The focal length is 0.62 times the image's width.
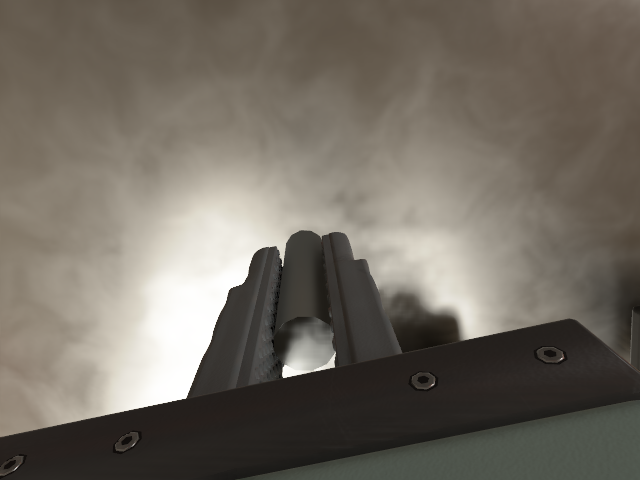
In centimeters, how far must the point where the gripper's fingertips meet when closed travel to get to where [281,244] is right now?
18.6

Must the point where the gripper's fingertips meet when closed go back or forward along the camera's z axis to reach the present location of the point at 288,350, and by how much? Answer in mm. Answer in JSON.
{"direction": "back", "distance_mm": 60}

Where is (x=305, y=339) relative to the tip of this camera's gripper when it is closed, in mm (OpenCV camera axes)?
(2, 20, -61)

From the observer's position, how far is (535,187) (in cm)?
36.1

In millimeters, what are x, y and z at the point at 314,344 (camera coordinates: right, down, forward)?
(-2, 32, 125)

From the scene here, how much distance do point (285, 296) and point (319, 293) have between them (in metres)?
0.01

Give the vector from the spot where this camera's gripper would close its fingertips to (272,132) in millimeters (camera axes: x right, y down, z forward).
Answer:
(-33, -101, 152)

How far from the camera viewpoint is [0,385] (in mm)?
408

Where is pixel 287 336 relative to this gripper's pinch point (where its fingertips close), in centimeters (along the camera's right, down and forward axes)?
(-0.3, 1.9, -6.1)

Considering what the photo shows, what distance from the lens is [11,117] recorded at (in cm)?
32.6

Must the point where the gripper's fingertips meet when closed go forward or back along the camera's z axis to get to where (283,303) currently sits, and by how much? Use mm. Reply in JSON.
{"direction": "back", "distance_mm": 49}

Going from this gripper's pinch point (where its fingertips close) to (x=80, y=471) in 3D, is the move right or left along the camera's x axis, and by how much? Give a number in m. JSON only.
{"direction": "left", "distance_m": 0.031}

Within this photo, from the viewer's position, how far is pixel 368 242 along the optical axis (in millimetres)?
372

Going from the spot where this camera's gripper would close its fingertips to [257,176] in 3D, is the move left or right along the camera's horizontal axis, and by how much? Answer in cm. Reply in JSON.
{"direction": "left", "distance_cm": 4.7}

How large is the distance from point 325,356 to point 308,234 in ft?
0.26

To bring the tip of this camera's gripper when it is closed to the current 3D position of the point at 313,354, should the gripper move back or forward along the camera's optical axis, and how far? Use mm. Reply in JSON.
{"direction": "back", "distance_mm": 59}

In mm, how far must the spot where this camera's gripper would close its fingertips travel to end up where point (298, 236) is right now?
16

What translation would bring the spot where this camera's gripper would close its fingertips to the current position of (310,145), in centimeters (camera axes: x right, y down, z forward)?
(-0.1, -9.1, 15.6)

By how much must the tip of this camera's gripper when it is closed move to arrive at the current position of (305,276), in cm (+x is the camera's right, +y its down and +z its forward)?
(0.2, 0.3, -3.5)

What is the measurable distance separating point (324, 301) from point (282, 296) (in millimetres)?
17
